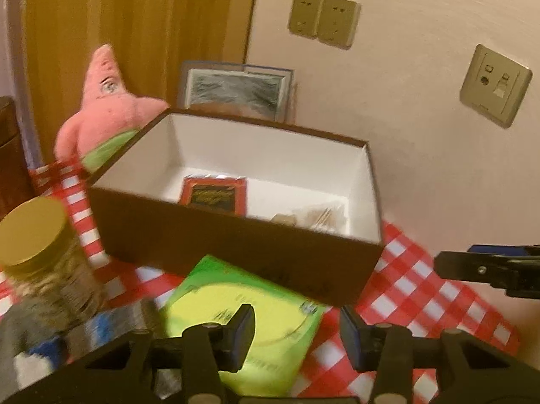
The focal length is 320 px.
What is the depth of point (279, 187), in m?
0.553
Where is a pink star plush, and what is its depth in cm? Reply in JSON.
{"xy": [106, 105], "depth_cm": 43.1}
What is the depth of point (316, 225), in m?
0.491
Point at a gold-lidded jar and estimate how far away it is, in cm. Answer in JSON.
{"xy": [38, 237], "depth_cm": 21.5}
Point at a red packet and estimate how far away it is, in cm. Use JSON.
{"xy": [212, 195], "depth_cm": 50.6}
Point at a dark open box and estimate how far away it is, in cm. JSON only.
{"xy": [221, 241], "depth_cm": 32.8}
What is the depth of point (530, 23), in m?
0.249
